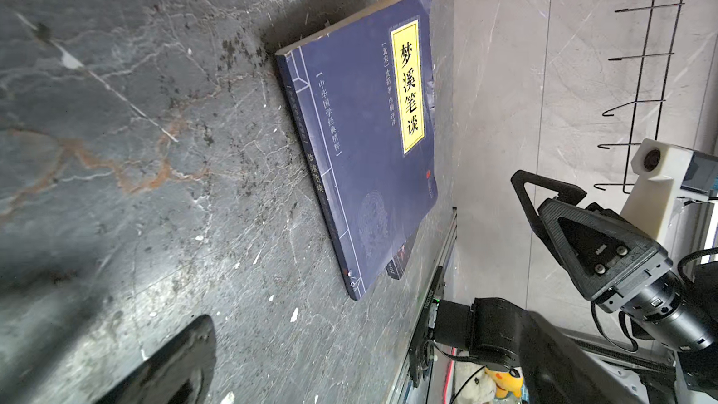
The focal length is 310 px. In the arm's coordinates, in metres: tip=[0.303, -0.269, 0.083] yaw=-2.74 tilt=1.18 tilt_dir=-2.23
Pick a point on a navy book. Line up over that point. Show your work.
Navy book: pixel (358, 71)
Spot straight below the gripper: (203, 294)
Error right in the image ≈ 0.081 m
Error up in the image ≈ 0.102 m
Image right, in the arm's axes = (cos(yaw), sin(yaw)) = (cos(-2.74), sin(-2.74)) = (-0.920, -0.391)
Image up, in the arm's axes = (-sin(yaw), cos(yaw)) = (0.391, -0.920)
Move = error right · image right + error up · image up = 0.081 · (-0.920, -0.391) + 0.102 · (0.391, -0.920) = (-0.035, -0.126) m
Goal = tip + move = (0.303, -0.269) + (-0.035, -0.126) = (0.268, -0.395) m
Distance to move = √((-0.035)² + (-0.126)²) = 0.131 m
Lined up already (within 0.02 m)? 0.131 ≥ 0.02, so no
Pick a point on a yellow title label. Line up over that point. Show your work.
Yellow title label: pixel (403, 35)
Spot straight below the gripper: (203, 294)
Error right in the image ≈ 0.119 m
Error up in the image ≈ 0.133 m
Image right, in the arm's axes = (cos(yaw), sin(yaw)) = (cos(-2.74), sin(-2.74)) = (-0.920, -0.391)
Image up, in the arm's axes = (-sin(yaw), cos(yaw)) = (0.391, -0.920)
Move = error right · image right + error up · image up = 0.119 · (-0.920, -0.391) + 0.133 · (0.391, -0.920) = (-0.057, -0.169) m
Goal = tip + move = (0.303, -0.269) + (-0.057, -0.169) = (0.246, -0.438) m
Distance to move = √((-0.057)² + (-0.169)²) = 0.178 m
Lined up already (within 0.02 m)? 0.178 ≥ 0.02, so no
